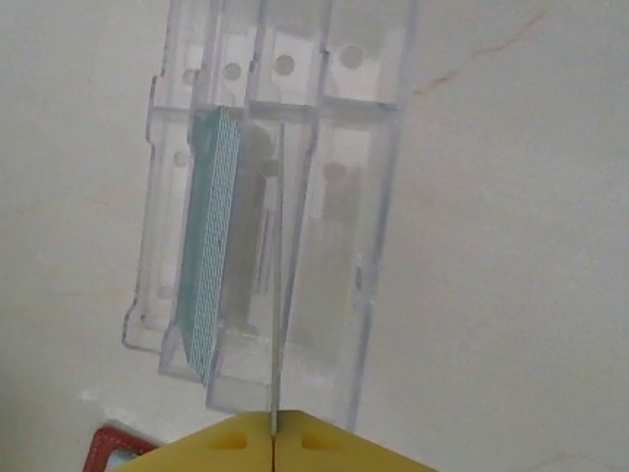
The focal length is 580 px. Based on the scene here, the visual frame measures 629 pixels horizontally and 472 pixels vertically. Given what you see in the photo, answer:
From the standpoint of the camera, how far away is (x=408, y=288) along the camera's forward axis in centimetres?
25.2

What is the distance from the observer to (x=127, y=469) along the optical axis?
0.231 ft

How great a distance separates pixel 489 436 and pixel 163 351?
14.9 centimetres

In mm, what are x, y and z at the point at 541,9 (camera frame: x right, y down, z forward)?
(92, -92, 241)

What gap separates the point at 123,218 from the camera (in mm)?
261

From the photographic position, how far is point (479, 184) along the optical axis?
247 millimetres

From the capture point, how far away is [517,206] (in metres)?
0.246

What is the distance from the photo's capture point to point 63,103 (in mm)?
260

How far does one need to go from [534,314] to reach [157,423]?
176 mm

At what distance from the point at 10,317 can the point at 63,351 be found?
0.032m

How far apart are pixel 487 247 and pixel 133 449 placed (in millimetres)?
185

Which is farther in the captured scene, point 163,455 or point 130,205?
point 130,205

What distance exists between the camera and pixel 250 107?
0.252 metres

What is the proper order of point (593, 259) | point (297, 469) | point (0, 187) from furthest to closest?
point (0, 187), point (593, 259), point (297, 469)

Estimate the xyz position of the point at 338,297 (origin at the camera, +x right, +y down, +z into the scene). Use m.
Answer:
(0.010, 0.027, 0.255)

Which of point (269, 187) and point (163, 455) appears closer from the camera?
point (163, 455)

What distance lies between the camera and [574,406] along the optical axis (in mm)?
249

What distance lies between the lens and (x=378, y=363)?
255mm

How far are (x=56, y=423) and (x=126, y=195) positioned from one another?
0.387 feet

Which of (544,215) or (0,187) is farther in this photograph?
(0,187)

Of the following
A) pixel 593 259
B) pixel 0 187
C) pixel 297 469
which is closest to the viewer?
pixel 297 469

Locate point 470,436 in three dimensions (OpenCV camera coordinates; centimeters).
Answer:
(6.7, 8.7, 25.4)

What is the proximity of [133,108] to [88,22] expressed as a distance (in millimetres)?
46
